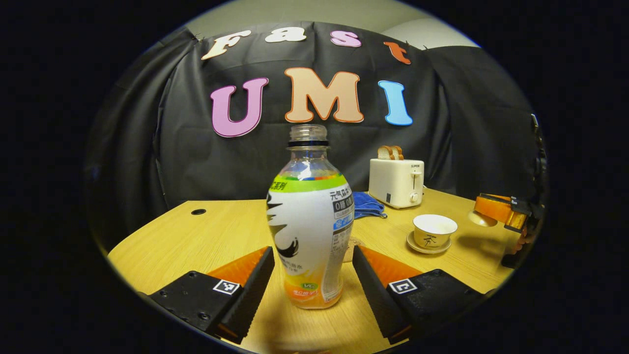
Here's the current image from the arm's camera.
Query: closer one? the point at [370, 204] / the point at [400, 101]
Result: point at [370, 204]
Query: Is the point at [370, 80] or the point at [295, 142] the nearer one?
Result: point at [295, 142]
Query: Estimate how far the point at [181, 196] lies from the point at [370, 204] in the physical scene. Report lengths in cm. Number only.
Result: 84.0
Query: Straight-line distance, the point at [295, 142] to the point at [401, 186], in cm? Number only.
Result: 44.9
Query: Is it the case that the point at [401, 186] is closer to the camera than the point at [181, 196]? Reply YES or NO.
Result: YES.
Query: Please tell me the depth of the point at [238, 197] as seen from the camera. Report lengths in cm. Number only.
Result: 69.8
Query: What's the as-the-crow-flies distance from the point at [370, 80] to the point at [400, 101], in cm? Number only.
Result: 20.5
